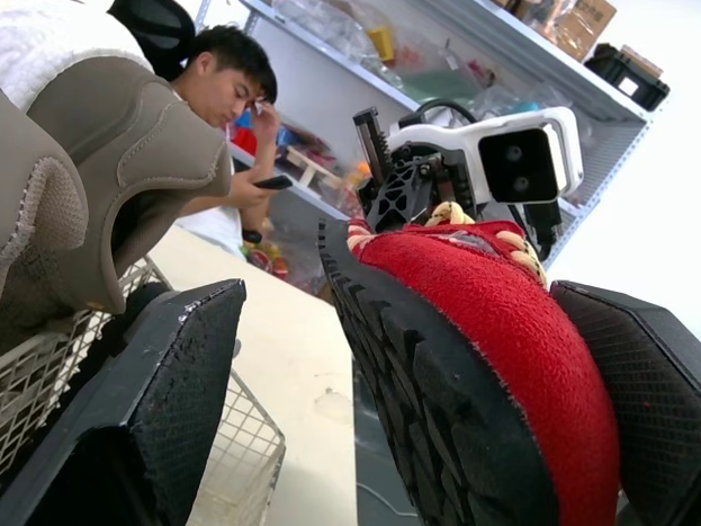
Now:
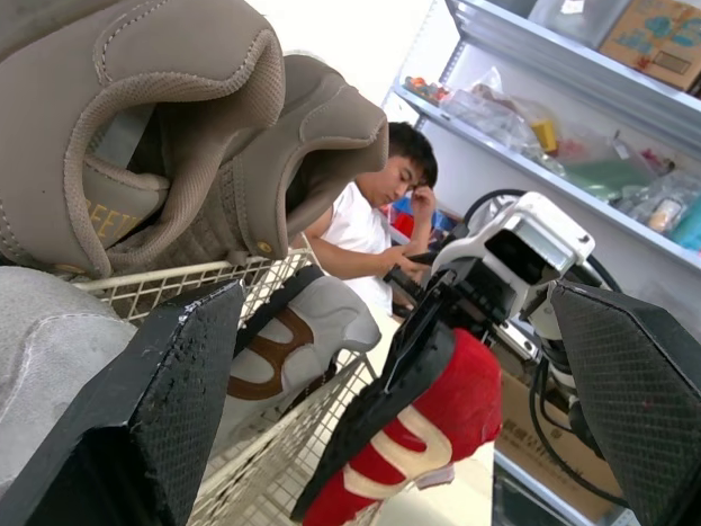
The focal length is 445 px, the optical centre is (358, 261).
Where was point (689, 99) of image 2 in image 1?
[507, 16]
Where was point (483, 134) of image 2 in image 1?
[321, 41]
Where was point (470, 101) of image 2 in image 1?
[306, 3]
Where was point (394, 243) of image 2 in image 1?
[236, 162]
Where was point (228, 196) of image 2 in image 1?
[33, 261]
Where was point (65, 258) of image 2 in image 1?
out of view
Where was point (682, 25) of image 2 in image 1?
out of view
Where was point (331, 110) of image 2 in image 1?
[154, 144]
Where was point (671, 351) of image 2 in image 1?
on the gripper
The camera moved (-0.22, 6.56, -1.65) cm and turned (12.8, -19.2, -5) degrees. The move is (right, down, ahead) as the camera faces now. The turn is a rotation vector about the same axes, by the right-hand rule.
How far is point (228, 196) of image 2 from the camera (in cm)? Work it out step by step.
In image 1: (33, 261)
Lens distortion: small
Without the rotation = (33, 261) rotated by (-12.8, 19.2, 5) degrees = (216, 336)
Shift in y = 336 − 196 = 140 px
Pixels from centre = 336 − 261 = 75 px
Depth = (focal length × move down − pixels from centre × move ahead) ÷ shift = (445 × 6.56 − 75 × (-1.65)) ÷ 140 = (2919.2 − (-123.75)) ÷ 140 = 3042.95 ÷ 140 = 21.7 cm
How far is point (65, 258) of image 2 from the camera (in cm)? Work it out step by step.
In image 1: out of view, so can't triangulate
Estimated depth ≈ 13.0 cm
